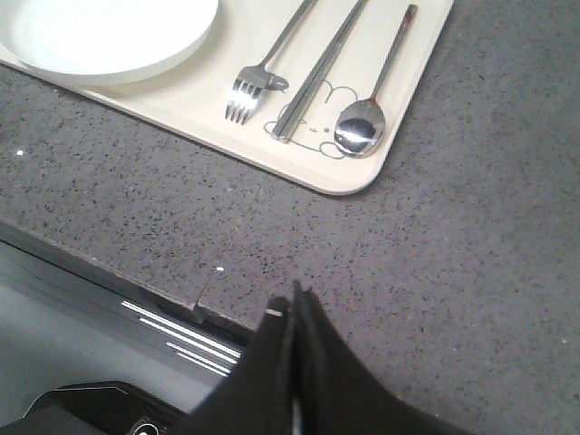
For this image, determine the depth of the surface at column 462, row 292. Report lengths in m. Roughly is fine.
0.29 m
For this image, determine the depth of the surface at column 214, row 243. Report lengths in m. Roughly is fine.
0.30 m
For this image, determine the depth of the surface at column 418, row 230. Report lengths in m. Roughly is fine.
0.31 m
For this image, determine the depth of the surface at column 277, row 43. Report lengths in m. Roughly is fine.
0.39 m
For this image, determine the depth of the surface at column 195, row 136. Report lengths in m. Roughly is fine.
0.34 m
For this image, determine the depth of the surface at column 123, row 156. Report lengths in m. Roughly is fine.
0.34 m
